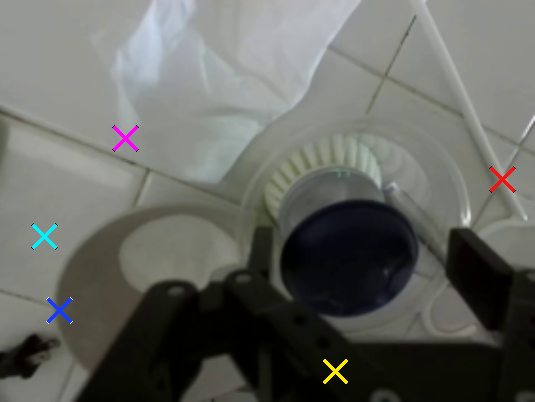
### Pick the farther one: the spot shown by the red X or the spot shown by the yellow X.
spot shown by the red X

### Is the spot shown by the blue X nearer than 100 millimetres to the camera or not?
no

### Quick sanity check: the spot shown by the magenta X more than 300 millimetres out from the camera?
no

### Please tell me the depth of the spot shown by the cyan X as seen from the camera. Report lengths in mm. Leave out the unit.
263

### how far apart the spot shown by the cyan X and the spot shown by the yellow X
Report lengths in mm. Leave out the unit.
240

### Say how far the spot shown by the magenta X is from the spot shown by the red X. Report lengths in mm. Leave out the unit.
242

